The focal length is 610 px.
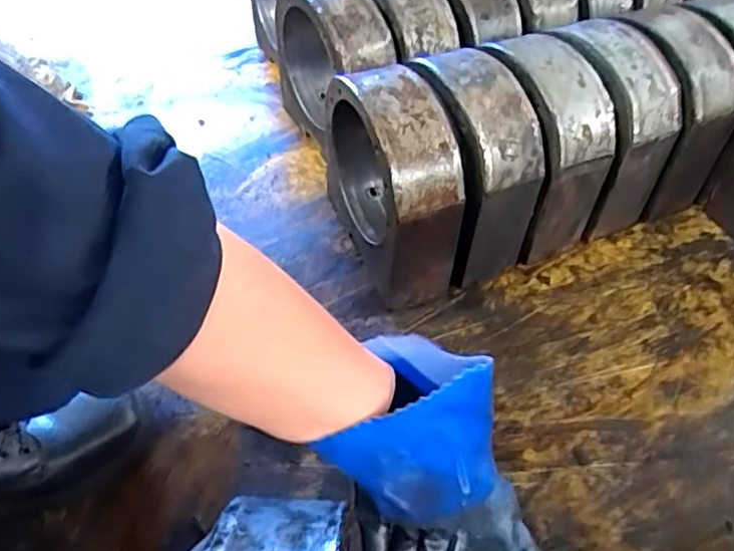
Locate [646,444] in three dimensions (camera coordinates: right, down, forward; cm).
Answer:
(29.5, 17.6, 65.2)

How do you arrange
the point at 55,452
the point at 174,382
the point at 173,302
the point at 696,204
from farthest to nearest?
the point at 696,204 > the point at 55,452 > the point at 174,382 > the point at 173,302

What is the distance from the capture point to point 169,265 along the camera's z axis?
0.259 metres

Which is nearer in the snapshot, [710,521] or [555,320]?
[710,521]

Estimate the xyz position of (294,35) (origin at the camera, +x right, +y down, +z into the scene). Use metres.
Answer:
(-0.105, -0.349, 0.867)

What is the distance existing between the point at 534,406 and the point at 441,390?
1.215 feet

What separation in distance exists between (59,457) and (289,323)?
386mm

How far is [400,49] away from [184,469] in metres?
0.573

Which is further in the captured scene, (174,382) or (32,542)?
(32,542)

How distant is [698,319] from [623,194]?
0.595 ft

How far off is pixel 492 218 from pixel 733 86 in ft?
1.132

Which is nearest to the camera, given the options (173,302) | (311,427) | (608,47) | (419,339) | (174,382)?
(173,302)

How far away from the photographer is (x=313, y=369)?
331mm

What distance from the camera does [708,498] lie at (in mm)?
616

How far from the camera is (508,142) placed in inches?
25.59

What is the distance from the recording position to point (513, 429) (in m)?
0.665

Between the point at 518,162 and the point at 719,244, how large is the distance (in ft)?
1.212

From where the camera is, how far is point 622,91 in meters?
0.690

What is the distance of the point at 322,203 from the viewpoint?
869mm

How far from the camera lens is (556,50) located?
0.725 m

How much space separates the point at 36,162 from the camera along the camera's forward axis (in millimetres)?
222

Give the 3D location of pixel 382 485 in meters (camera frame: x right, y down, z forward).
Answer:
(0.010, 0.126, 0.377)

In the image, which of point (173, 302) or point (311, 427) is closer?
point (173, 302)
